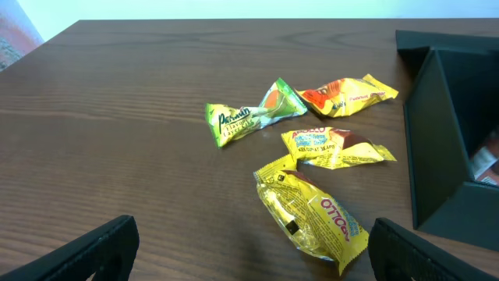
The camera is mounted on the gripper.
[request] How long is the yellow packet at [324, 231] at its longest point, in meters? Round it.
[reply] Around 0.10 meters, longest side.
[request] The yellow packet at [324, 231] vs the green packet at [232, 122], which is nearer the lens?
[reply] I'd say the yellow packet.
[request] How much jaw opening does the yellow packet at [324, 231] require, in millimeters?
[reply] 50 millimeters
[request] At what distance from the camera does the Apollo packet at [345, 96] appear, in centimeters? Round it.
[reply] It's about 31 centimeters away.
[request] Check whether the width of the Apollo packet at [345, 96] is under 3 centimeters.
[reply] No.
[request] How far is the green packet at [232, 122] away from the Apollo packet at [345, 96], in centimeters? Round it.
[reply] Straight line: 14 centimeters.
